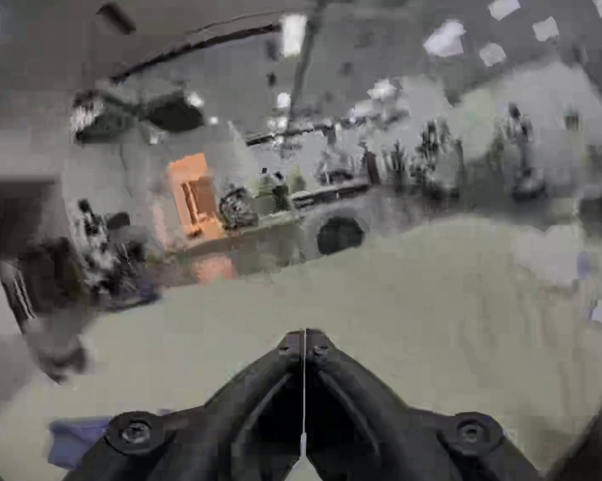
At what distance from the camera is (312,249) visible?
171.9 centimetres

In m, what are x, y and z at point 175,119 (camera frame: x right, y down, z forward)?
(-3.092, -2.951, 4.950)

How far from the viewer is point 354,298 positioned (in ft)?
2.453

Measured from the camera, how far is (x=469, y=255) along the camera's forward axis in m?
0.848

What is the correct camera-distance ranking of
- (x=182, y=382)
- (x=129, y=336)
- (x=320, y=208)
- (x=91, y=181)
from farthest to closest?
(x=91, y=181)
(x=320, y=208)
(x=129, y=336)
(x=182, y=382)

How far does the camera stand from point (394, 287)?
76.3 centimetres

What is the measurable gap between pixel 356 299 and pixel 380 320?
0.136 m

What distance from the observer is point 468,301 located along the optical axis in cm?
56.8

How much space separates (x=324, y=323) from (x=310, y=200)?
112.6cm

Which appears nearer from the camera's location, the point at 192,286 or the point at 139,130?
the point at 192,286

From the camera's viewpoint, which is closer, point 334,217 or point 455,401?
point 455,401

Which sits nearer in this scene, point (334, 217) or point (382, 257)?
point (382, 257)

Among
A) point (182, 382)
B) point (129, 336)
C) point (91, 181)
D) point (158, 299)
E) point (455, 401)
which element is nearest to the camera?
point (455, 401)

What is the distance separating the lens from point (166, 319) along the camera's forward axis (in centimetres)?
73.1

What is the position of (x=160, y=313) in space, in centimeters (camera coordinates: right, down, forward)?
(-51.3, 27.6, 77.2)

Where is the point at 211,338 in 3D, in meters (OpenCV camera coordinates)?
(-0.250, 0.278, 0.622)

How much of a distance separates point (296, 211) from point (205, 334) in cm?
113.7

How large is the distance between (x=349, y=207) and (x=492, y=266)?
3.545 ft

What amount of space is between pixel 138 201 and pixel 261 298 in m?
5.985

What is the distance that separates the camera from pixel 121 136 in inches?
188.87

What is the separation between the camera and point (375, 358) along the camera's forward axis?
0.472 meters

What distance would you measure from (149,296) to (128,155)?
599.8 centimetres

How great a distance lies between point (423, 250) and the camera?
1.011 meters
